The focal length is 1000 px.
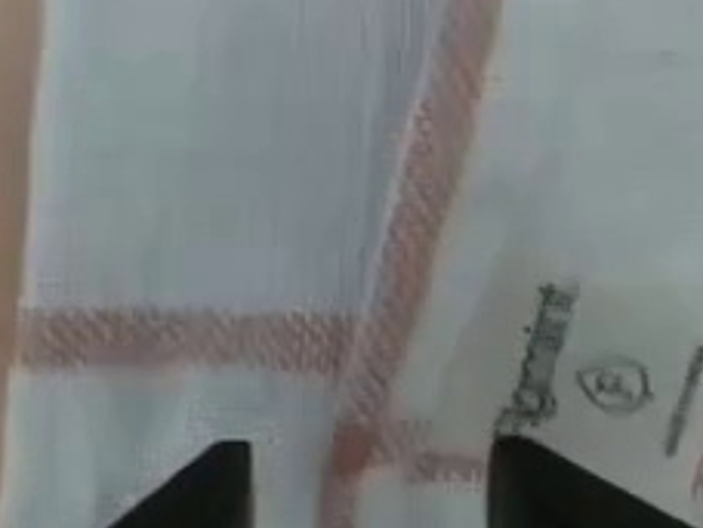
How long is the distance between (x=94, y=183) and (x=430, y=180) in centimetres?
3.7

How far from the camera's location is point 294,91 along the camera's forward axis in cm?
10.9

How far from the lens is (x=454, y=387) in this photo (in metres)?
0.115

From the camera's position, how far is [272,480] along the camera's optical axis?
0.114 metres

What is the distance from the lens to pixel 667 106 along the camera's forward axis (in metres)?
0.113

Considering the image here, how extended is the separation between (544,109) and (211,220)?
0.038m

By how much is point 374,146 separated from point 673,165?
0.110 feet

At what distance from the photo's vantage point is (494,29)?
10.9cm

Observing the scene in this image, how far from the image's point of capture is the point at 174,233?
4.30 inches

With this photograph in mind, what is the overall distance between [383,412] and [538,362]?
18 mm

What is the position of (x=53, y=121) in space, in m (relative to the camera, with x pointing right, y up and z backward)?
(-0.033, 0.016, -0.109)

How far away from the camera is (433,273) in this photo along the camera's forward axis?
0.112 metres

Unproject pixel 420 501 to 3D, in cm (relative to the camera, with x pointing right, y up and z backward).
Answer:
(0.8, -2.8, -11.6)

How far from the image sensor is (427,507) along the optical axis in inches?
4.58

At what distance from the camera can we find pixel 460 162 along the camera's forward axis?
111mm

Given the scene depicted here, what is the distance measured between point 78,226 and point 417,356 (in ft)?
0.133

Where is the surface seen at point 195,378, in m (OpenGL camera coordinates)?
(-0.018, -0.013, -0.111)

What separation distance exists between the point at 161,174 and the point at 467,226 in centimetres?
3.4
